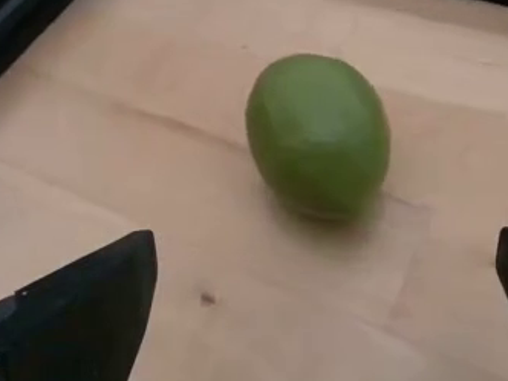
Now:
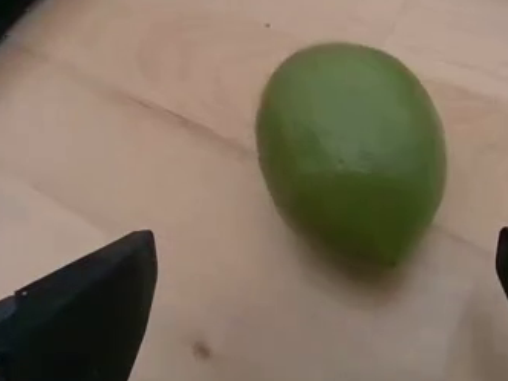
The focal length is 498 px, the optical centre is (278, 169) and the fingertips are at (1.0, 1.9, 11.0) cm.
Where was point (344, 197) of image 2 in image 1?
[316, 160]
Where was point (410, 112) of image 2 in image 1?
[362, 100]
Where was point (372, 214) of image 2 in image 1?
[338, 173]
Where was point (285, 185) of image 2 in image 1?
[268, 156]
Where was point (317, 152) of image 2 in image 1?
[295, 128]
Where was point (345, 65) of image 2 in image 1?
[313, 67]
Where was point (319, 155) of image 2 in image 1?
[296, 131]
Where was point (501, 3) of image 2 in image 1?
[425, 28]
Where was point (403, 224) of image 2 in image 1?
[360, 181]
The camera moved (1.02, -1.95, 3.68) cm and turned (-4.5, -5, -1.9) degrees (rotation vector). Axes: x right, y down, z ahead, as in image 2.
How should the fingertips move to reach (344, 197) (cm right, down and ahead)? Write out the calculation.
In image 1: (316, 160)
Lens distortion: small
With the camera's turn undone = (316, 160) rotated by (4.5, 5, 1.9) degrees = (361, 122)
Disparity in y = 122 - 197 = -75 px
Pixels from centre = 122 - 169 = -47 px
Depth = (focal length * move down - pixels from centre * move ahead) / disparity = (498 * (-1.95) - (-47) * 3.68) / (-75) = (-971.1 - (-172.96)) / (-75) = -798.14 / (-75) = 10.6 cm
Right of the camera = (x - centre x) * depth / focal length = (344 - 278) * 10.6 / 498 = 1.4 cm
Down from the camera = (y - centre y) * depth / focal length = (197 - 169) * 10.6 / 498 = 0.6 cm
From the fingertips = (right, down, depth) - fingertips = (1.4, 0.6, 10.6) - (1.0, 1.9, 11.0) = (0.4, -1.3, -0.4) cm
Is that point where the fingertips would close? maybe
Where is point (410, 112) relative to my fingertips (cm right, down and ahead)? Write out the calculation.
In image 1: (362, 100)
Lens distortion: small
With the camera's turn undone = (362, 100) rotated by (4.5, 5, 1.9) degrees = (412, 62)
Disparity in y = 62 - 112 = -50 px
Pixels from centre = 62 - 169 = -107 px
Depth = (focal length * move down - pixels from centre * move ahead) / disparity = (498 * (-1.95) - (-107) * 3.68) / (-50) = (-971.1 - (-393.76)) / (-50) = -577.34 / (-50) = 11.5 cm
Right of the camera = (x - centre x) * depth / focal length = (410 - 278) * 11.5 / 498 = 3.0 cm
Down from the camera = (y - centre y) * depth / focal length = (112 - 169) * 11.5 / 498 = -1.3 cm
From the fingertips = (right, down, depth) - fingertips = (3.0, -1.3, 11.5) - (1.0, 1.9, 11.0) = (2.0, -3.2, 0.5) cm
Is that point where the fingertips would close? no
